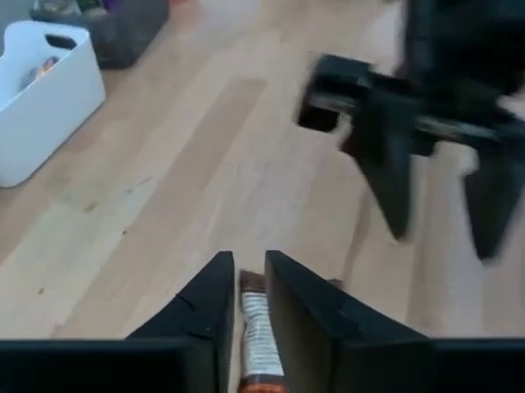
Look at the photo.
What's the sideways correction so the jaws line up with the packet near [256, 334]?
1.9 centimeters right
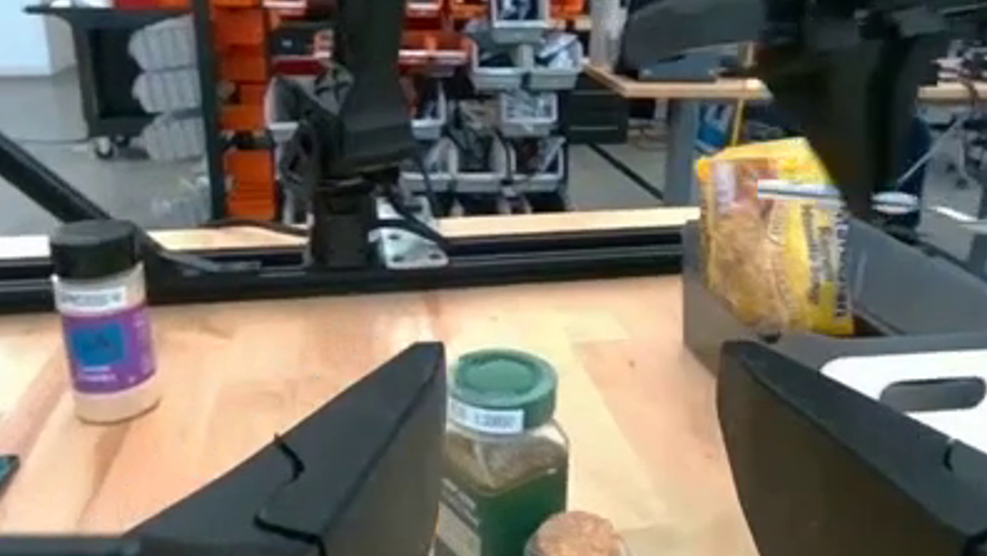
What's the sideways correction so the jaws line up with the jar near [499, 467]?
1.2 centimeters left
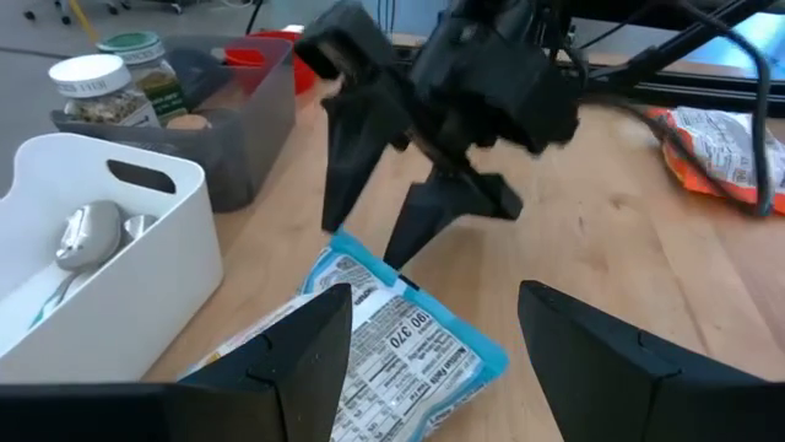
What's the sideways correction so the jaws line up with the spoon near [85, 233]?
22.4 centimeters left
